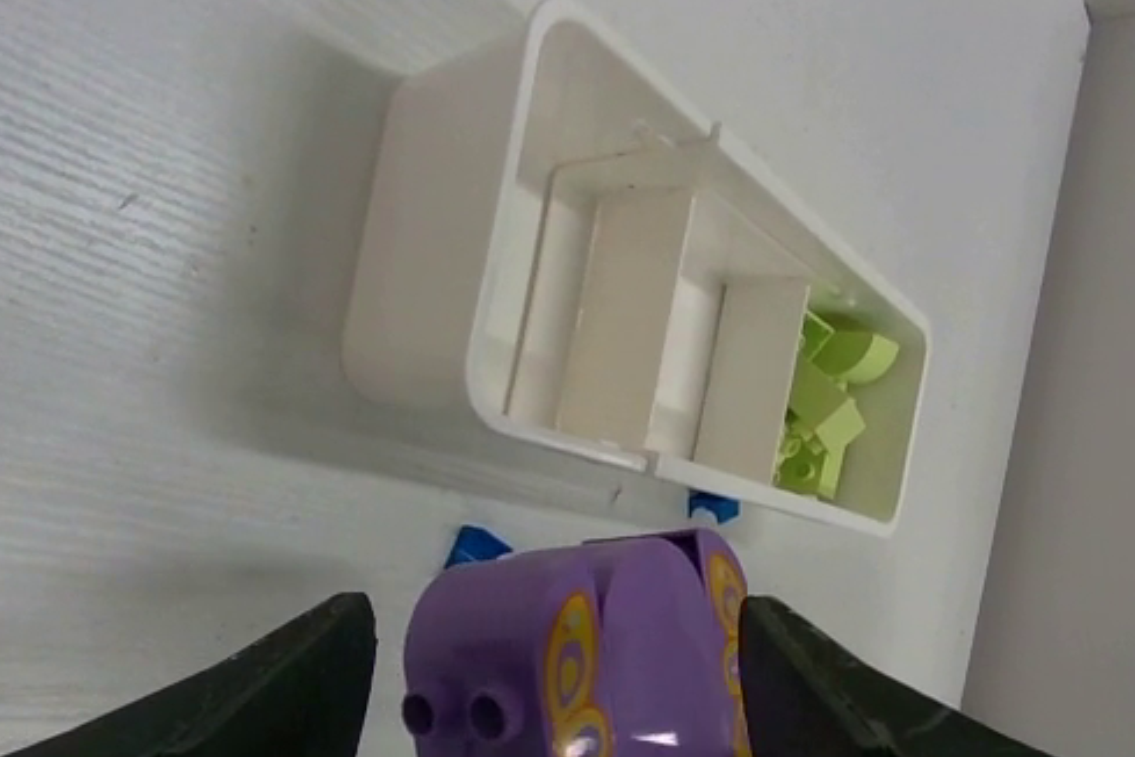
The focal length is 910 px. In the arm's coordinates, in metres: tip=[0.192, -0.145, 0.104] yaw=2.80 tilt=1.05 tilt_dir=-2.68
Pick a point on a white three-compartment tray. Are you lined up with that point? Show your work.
White three-compartment tray: at (590, 277)
Going straight down, the gripper lands at: (568, 611)
Gap right in the picture ≈ 0.128 m
Gap up in the picture ≈ 0.059 m
Picture right, in the arm's axes = (cos(yaw), sin(yaw)) = (cos(2.80), sin(2.80)) = (-0.942, 0.335)
Picture up, in the arm's axes = (-sin(yaw), cos(yaw)) = (-0.335, -0.942)
Move = gap right × picture right + gap up × picture up = 0.128 × (-0.942, 0.335) + 0.059 × (-0.335, -0.942) = (-0.140, -0.013) m
Target = tip + move = (0.192, -0.145) + (-0.140, -0.013) = (0.052, -0.158) m
Distance to move = √((-0.140)² + (-0.013)²) = 0.141 m
Lined up (within 0.02 m)? 0.141 ≥ 0.02, so no
